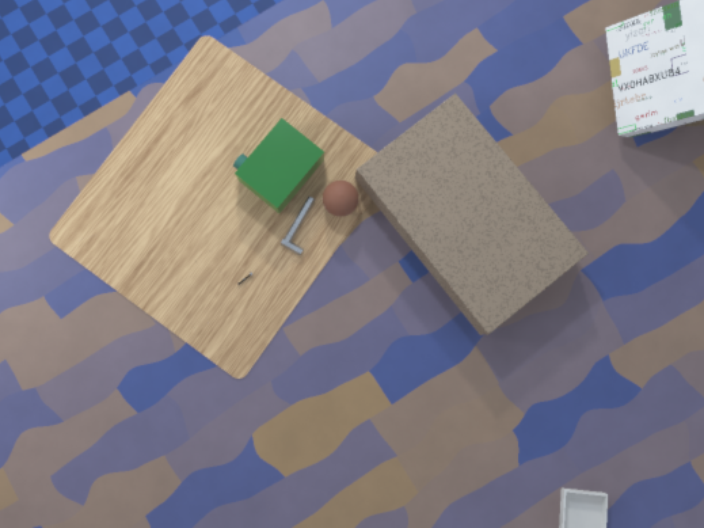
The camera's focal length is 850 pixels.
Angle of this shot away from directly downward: 6 deg
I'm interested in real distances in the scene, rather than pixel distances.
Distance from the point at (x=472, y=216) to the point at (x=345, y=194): 14.7 cm
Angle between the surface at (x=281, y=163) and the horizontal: 0 deg
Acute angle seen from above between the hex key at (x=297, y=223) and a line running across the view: 60 deg
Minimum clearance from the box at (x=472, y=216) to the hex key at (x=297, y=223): 5.5 cm
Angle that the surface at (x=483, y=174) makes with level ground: 0 deg
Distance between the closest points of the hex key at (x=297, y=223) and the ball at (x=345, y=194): 1.3 cm
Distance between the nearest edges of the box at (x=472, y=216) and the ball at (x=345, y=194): 1.0 cm
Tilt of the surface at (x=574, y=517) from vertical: 90 deg
